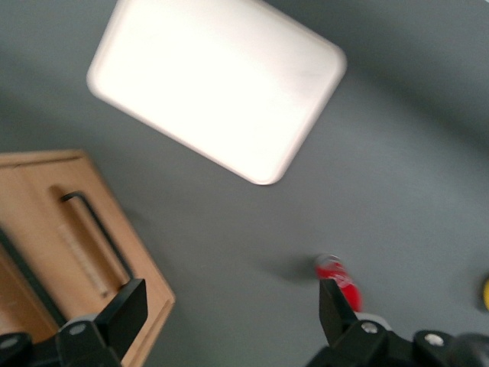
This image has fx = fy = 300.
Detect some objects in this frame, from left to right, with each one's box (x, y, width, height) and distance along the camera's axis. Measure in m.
wooden cabinet: [0, 151, 174, 216], 0.393 m
white rectangular tray: [87, 0, 259, 184], 0.517 m
red soda can: [315, 255, 47, 57], 0.531 m

